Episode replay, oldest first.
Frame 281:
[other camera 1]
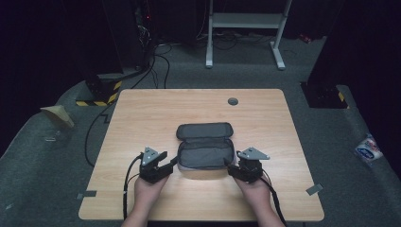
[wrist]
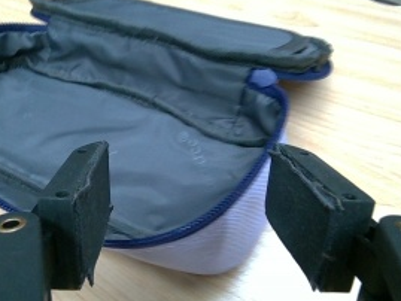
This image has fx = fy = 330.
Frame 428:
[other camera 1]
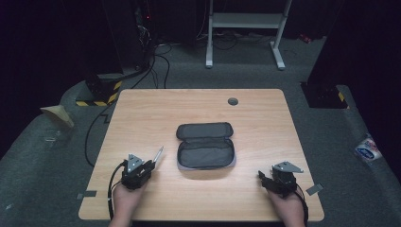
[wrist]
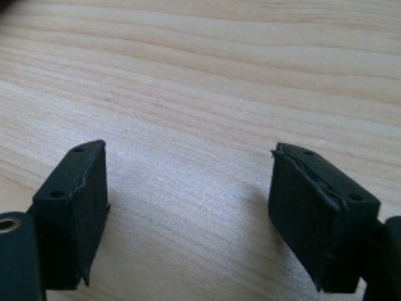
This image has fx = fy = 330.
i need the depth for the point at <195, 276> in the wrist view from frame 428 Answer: Maybe 4 in.
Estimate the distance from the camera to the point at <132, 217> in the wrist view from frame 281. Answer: 6 in.
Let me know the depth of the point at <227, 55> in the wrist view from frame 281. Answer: Somewhere near 7 in.
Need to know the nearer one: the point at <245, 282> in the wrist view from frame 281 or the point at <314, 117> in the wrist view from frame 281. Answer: The point at <245, 282> in the wrist view from frame 281 is closer.
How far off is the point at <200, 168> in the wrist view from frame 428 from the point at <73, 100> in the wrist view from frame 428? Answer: The distance is about 2 in.
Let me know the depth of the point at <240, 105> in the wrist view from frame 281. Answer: I'd say 8 in.
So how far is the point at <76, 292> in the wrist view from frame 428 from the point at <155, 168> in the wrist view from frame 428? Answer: ~2 in
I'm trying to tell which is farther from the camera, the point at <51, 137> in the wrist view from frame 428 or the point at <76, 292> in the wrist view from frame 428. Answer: Looks like the point at <51, 137> in the wrist view from frame 428.
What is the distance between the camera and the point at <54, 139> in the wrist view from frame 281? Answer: The depth is 7 in.
